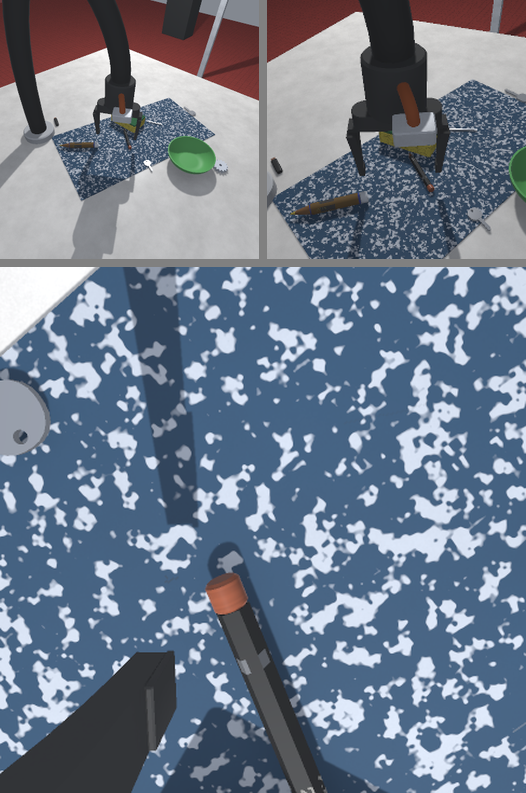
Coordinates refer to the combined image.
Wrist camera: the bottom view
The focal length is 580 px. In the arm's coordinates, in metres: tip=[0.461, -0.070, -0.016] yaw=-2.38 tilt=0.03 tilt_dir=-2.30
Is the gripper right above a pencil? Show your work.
Pencil: at (271, 700)
Going straight down, the gripper lands at: (382, 621)
Error right in the image ≈ -0.032 m
Error up in the image ≈ -0.021 m
Image right, in the arm's axes = (cos(yaw), sin(yaw)) = (cos(-2.38), sin(-2.38)) = (-0.724, -0.690)
Image up, in the arm's axes = (-sin(yaw), cos(yaw)) = (0.690, -0.724)
Move = error right * image right + error up * image up = -0.032 * (-0.724, -0.690) + (-0.021) * (0.690, -0.724) = (0.009, 0.037) m
Goal = tip + move = (0.461, -0.070) + (0.009, 0.037) = (0.470, -0.033) m
Distance to move = sqrt(0.009^2 + 0.037^2) = 0.038 m
Lined up (within 0.02 m)? 0.038 >= 0.02, so no
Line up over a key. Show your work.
Key: at (10, 415)
Going straight down, the gripper lands at: (382, 621)
Error right in the image ≈ -0.102 m
Error up in the image ≈ 0.058 m
Image right, in the arm's axes = (cos(yaw), sin(yaw)) = (cos(-2.38), sin(-2.38)) = (-0.724, -0.690)
Image up, in the arm's axes = (-sin(yaw), cos(yaw)) = (0.690, -0.724)
Move = error right * image right + error up * image up = -0.102 * (-0.724, -0.690) + 0.058 * (0.690, -0.724) = (0.114, 0.028) m
Goal = tip + move = (0.461, -0.070) + (0.114, 0.028) = (0.575, -0.042) m
Distance to move = sqrt(0.114^2 + 0.028^2) = 0.117 m
Already lined up (within 0.02 m)? 0.117 >= 0.02, so no
